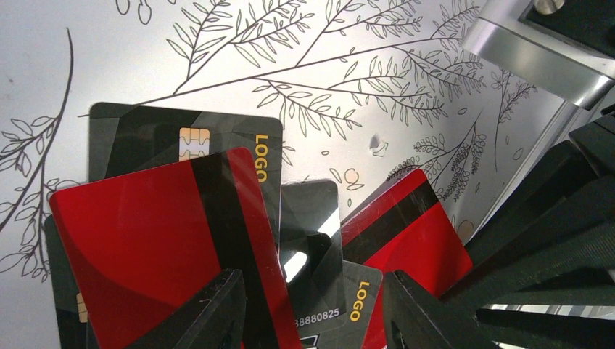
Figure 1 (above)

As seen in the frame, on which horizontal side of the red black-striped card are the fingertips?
Right
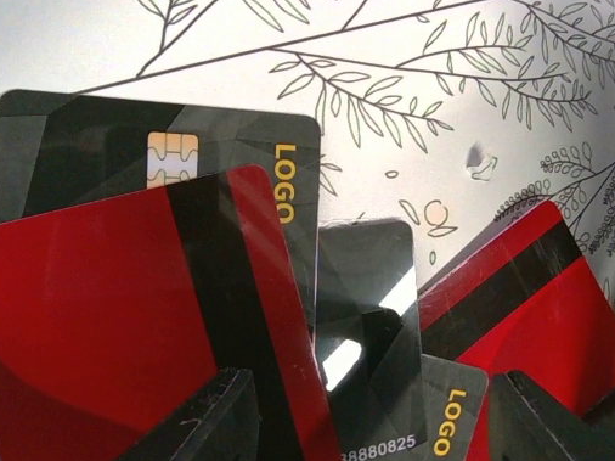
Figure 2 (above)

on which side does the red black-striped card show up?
Left
